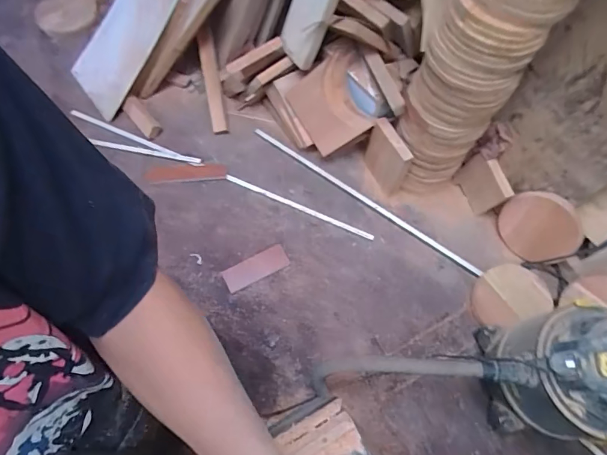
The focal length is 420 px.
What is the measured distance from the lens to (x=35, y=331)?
264 mm

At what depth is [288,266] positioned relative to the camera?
1.357 metres

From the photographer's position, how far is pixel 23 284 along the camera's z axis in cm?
24.5

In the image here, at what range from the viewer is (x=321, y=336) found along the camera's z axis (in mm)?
1283

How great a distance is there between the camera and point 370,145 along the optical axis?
1.381 m

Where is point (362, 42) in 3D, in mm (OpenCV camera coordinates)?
(184, -583, 1305)

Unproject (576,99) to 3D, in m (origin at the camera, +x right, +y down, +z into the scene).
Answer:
(0.745, -0.350, 1.132)

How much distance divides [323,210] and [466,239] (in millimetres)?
512

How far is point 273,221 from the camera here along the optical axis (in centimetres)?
140.2

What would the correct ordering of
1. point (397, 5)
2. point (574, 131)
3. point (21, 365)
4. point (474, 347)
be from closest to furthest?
point (21, 365), point (574, 131), point (474, 347), point (397, 5)

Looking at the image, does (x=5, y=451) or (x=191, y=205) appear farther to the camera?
(x=191, y=205)

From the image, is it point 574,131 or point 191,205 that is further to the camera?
point 191,205

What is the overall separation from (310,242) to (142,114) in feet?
2.833

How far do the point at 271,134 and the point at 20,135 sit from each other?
142.6 cm

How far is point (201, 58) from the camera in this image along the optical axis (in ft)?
5.410

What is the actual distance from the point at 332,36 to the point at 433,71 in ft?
1.652

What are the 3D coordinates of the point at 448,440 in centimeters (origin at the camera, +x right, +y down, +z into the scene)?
(41.6, 61.2, 119.0)

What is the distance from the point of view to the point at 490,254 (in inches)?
56.00

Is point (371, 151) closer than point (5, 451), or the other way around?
point (5, 451)

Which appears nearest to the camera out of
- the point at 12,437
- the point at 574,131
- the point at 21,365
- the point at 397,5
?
the point at 21,365

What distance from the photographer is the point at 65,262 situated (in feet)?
0.848

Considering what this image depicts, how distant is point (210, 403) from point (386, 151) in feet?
3.843

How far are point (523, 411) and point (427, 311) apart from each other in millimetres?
378
